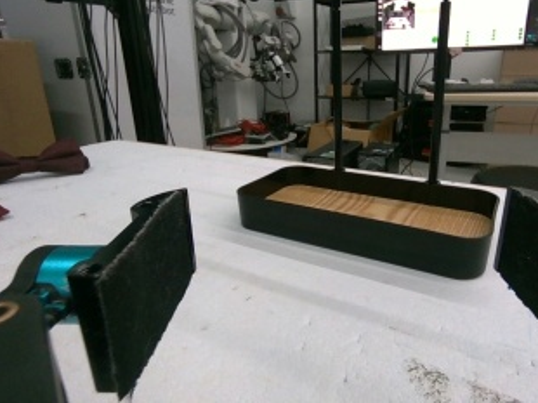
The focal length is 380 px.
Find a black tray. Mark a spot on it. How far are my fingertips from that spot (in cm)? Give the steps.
Where the fingertips would meet: pixel (336, 222), depth ≈ 11.2 cm
Black tray: pixel (363, 235), depth ≈ 26.1 cm
Ahead = object depth - fingertip depth = 26.1 - 11.2 = 14.9 cm
Right of the fingertips ≈ 3.1 cm
Down from the fingertips ≈ 2.0 cm
Total distance = sqrt(ahead^2 + right^2 + down^2) = sqrt(14.9^2 + 3.1^2 + 2.0^2) = 15.3 cm
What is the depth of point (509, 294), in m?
0.22
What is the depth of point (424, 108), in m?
2.62
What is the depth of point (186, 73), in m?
2.42
